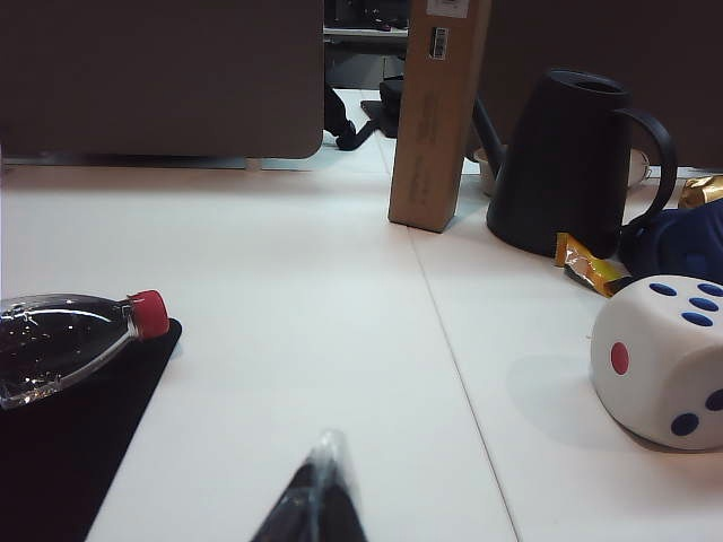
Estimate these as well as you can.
Is a left pan the correct fix for the plastic bottle at (59, 338) being off-centre?
Options: no | yes
yes
Which side of centre would the red cap at (149, 309) appear on in a copy of this photo wrongly mirrored left-to-right twice, left or right?
Options: right | left
left
